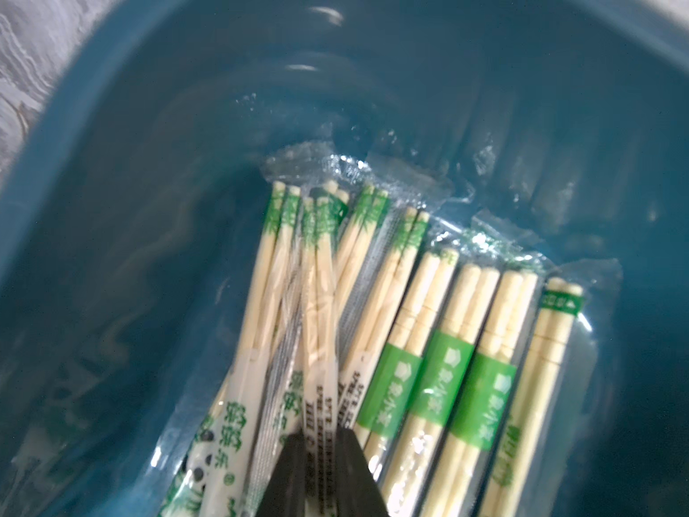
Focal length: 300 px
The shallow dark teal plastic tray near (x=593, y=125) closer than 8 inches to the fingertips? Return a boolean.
True
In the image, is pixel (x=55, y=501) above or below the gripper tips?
Below
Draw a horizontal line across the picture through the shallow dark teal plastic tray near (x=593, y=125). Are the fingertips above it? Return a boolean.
False
